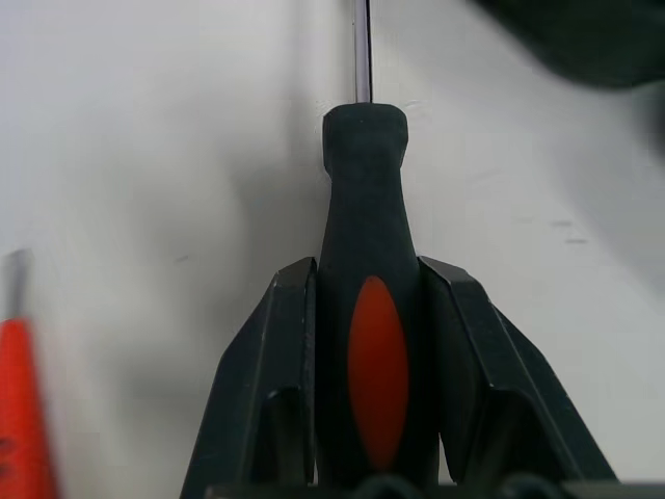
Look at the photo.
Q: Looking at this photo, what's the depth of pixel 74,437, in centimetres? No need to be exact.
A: The distance from the camera to pixel 74,437 is 9 centimeters.
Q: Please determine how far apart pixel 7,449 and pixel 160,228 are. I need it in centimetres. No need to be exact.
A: Taking depth into account, pixel 7,449 and pixel 160,228 are 6 centimeters apart.
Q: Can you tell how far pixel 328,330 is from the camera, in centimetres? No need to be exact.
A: In this image, the depth of pixel 328,330 is roughly 8 centimeters.
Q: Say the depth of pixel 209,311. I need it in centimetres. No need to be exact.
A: The z-distance from the camera to pixel 209,311 is 10 centimeters.
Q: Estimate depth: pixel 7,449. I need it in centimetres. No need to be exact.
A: The camera sees pixel 7,449 at a depth of 8 centimeters.
